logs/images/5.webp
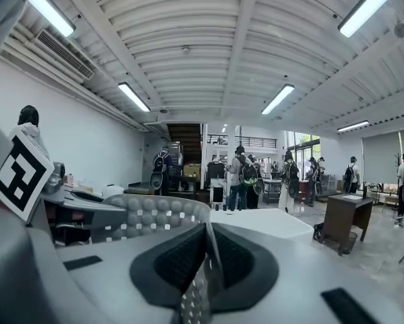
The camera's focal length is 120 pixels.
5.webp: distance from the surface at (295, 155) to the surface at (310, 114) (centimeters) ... 173
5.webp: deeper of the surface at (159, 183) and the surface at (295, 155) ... surface at (295, 155)
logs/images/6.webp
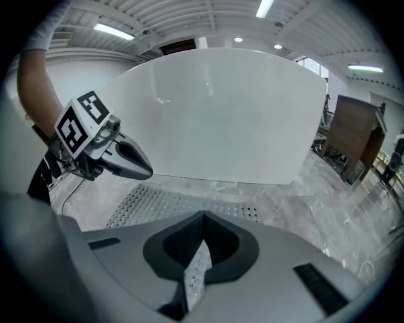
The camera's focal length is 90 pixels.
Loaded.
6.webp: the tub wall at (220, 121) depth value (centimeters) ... 34
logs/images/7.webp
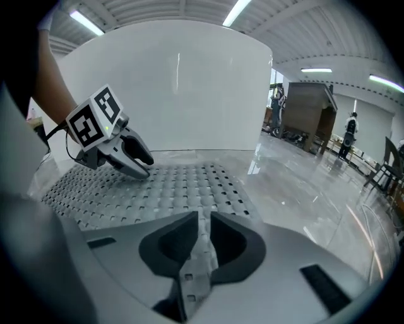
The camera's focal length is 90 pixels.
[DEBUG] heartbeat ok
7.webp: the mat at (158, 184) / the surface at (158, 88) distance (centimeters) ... 34
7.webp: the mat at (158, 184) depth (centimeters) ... 22
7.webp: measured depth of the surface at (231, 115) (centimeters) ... 39
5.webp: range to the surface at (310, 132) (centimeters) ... 325
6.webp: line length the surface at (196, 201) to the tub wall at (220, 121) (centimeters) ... 35
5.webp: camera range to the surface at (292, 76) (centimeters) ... 158
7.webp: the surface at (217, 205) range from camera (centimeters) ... 18
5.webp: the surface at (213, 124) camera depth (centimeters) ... 389
